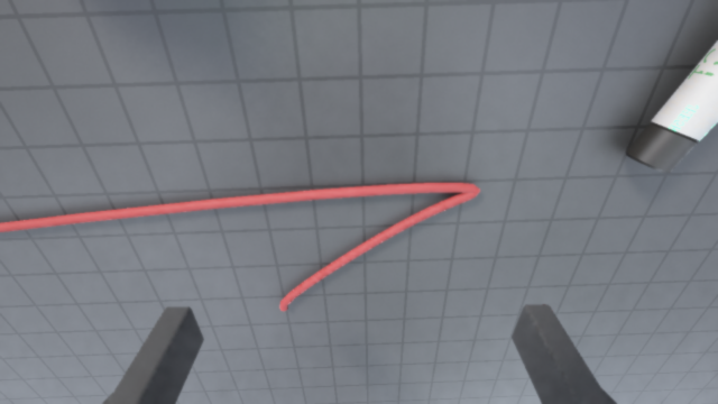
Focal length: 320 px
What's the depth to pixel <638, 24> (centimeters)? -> Approx. 11.1cm.
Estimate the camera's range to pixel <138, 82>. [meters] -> Approx. 0.117m.
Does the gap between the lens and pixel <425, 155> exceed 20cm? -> Nope.
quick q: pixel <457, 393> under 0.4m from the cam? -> Yep.
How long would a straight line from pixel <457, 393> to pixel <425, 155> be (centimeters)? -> Approx. 18.9cm.
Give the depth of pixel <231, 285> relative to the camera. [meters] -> Approx. 0.171m.
